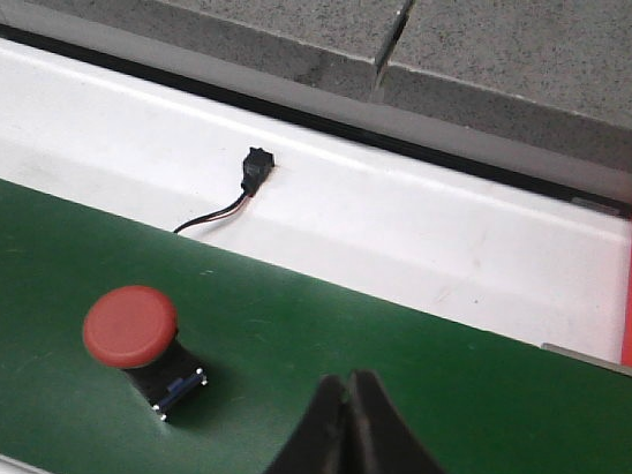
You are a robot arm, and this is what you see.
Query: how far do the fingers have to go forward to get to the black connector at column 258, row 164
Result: ~35.5 centimeters
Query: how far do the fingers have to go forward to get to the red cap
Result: ~11.4 centimeters
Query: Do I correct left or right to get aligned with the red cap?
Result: left
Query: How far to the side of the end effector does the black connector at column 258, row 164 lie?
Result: left by 6.9 centimeters
